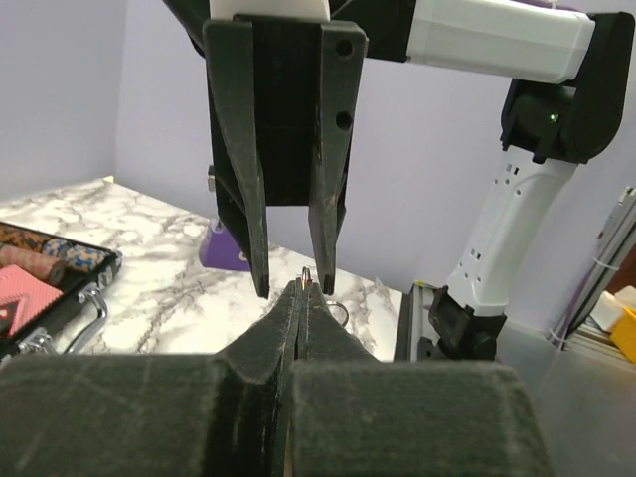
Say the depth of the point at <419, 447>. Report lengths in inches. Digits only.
1.1
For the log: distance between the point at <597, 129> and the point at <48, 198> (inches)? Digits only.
33.8
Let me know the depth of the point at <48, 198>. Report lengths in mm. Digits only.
729
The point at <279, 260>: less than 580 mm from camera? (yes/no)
no
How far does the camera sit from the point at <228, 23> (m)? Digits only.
0.167
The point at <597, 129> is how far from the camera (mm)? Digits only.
360
